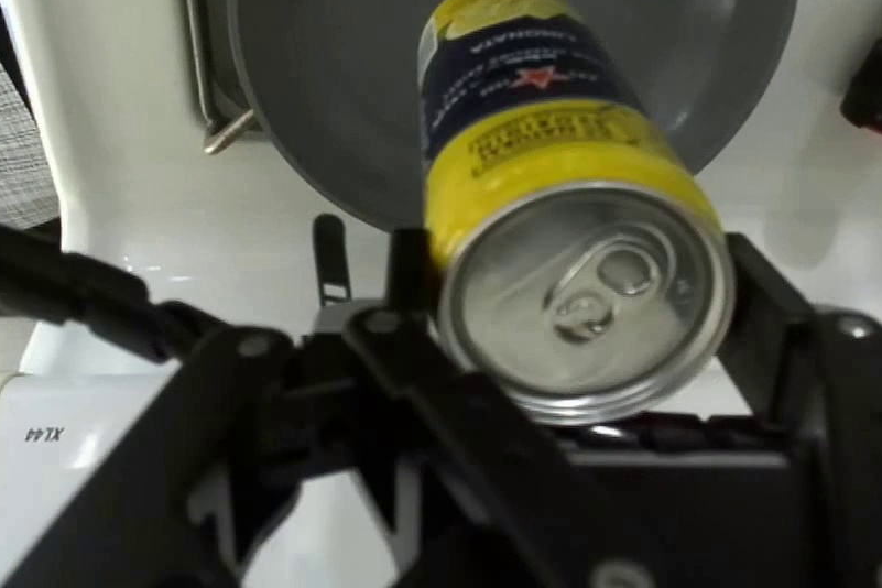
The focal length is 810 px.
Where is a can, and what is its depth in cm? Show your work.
Position in the image: (580, 256)
Edges: (443, 275), (656, 127)
Apparent size = sqrt((656 - 443)**2 + (275 - 127)**2) = 259 px
Physical size ~ 5.2 cm
Depth = focal length * physical size / apparent size = 810 * 5.2 / 259 = 16.3 cm
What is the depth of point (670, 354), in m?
0.158
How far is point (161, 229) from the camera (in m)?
0.436
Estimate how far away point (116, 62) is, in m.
0.378
